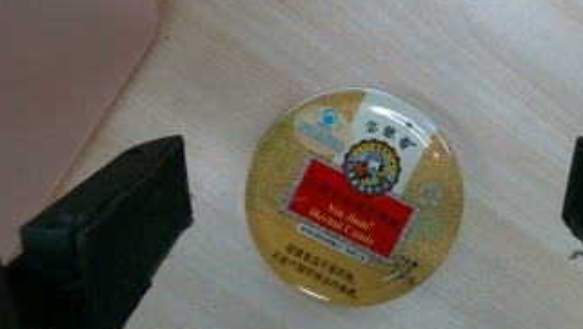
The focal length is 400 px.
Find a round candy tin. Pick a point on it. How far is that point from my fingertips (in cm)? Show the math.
Where the fingertips would meet: pixel (370, 146), depth ≈ 11.2 cm
Round candy tin: pixel (355, 186), depth ≈ 12.5 cm
Ahead = object depth - fingertip depth = 12.5 - 11.2 = 1.3 cm
Right of the fingertips ≈ -0.4 cm
Down from the fingertips ≈ 1.3 cm
Straight-line distance = √(ahead² + right² + down²) = √(1.3² + (-0.4)² + 1.3²) = 1.9 cm
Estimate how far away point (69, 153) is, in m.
0.144
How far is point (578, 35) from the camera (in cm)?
14.9
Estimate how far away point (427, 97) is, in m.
0.149
